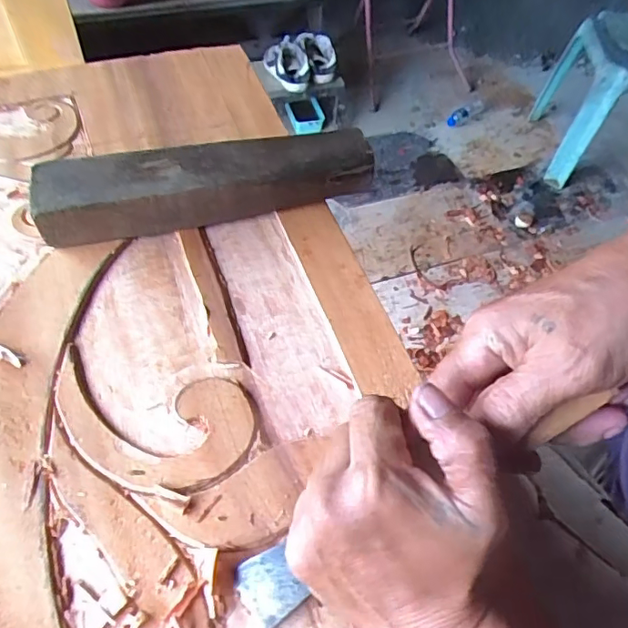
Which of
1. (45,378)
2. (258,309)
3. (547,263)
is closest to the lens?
(45,378)

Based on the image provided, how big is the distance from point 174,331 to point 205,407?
0.218 ft

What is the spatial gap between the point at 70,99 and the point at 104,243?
0.190m

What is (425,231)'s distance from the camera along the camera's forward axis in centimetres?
173.9

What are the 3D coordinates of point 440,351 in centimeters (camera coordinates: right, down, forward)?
(35.2, 10.5, 149.7)

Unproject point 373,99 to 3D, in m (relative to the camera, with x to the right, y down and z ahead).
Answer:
(0.224, -0.804, 2.025)

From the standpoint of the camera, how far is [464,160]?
196.1 cm

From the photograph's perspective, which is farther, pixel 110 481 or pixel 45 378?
pixel 45 378

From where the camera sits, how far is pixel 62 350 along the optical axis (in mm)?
367

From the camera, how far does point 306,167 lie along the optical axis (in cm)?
42.7

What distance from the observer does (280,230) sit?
1.455 feet

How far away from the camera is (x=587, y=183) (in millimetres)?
1912

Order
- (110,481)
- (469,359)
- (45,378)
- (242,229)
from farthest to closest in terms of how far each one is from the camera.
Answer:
(242,229)
(45,378)
(110,481)
(469,359)

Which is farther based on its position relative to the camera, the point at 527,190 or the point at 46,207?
the point at 527,190

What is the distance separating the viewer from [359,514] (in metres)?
0.237

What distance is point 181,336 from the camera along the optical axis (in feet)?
1.265

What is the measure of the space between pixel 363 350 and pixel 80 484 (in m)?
0.200

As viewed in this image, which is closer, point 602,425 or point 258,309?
point 602,425

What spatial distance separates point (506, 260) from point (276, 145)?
1399 millimetres

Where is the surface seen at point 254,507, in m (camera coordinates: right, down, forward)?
(-0.035, 0.114, 0.319)

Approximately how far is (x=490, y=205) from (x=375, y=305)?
1563mm

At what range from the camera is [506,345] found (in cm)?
25.8

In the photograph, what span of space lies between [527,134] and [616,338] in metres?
2.110
